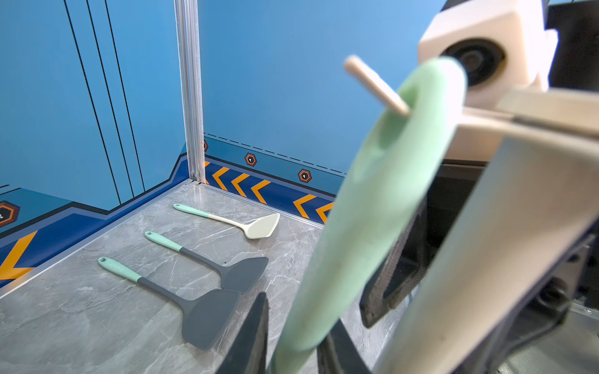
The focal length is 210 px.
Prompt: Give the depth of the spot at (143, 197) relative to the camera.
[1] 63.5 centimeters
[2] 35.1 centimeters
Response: 1

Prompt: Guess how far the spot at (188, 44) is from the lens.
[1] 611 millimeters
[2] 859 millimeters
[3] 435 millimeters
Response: 1

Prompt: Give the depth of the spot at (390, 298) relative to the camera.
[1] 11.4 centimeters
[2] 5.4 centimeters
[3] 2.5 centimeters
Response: 1

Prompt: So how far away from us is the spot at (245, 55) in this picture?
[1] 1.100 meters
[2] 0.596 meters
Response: 2

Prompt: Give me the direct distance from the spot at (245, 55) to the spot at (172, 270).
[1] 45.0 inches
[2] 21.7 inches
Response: 2

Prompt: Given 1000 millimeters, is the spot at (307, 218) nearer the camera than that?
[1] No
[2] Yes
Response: 2

